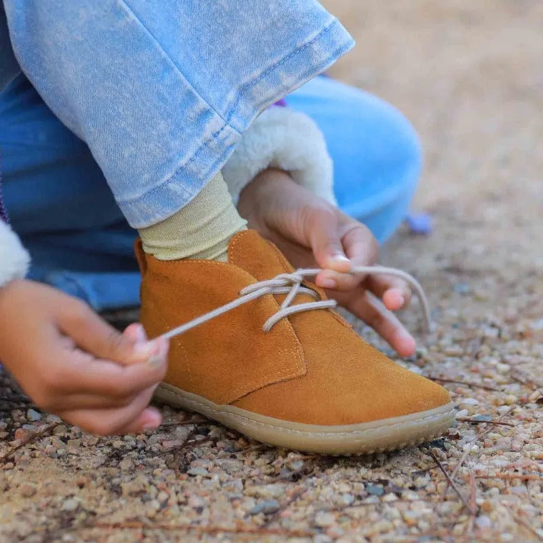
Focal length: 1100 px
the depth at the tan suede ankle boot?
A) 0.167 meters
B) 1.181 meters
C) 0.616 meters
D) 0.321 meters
C
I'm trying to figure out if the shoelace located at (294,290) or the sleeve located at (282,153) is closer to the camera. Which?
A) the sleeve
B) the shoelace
B
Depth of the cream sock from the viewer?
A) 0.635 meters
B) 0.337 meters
A
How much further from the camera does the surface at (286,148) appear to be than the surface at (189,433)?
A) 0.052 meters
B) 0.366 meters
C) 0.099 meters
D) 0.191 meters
C
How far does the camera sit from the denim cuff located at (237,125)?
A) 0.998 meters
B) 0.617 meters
B
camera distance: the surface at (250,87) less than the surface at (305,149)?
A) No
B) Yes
B
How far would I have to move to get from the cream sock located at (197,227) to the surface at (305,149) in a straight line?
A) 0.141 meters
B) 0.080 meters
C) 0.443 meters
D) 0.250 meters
A
